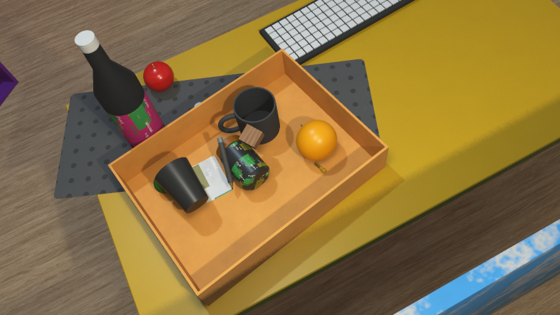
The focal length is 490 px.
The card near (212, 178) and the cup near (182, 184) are 10.2 cm apart.
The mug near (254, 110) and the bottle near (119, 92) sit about 28.1 cm from each other.
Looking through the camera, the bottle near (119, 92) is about 79.2 cm away.
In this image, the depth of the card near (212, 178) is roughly 92.2 cm.
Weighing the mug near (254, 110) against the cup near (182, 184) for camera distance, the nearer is the cup.
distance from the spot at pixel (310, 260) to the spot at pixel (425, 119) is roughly 35.8 cm
